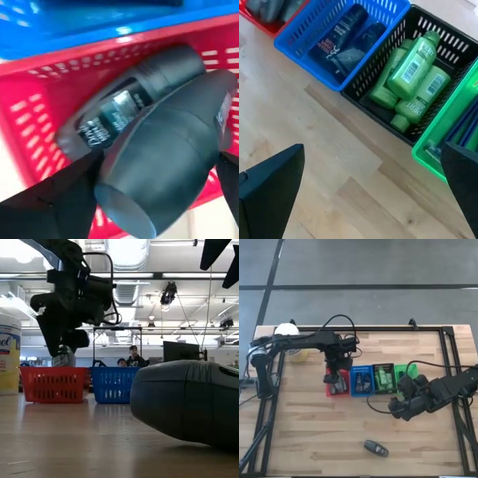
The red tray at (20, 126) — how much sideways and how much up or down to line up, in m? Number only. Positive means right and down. [-0.077, -0.013]
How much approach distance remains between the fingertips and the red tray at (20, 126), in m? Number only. 0.013
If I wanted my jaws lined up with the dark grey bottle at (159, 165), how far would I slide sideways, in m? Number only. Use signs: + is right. -0.003
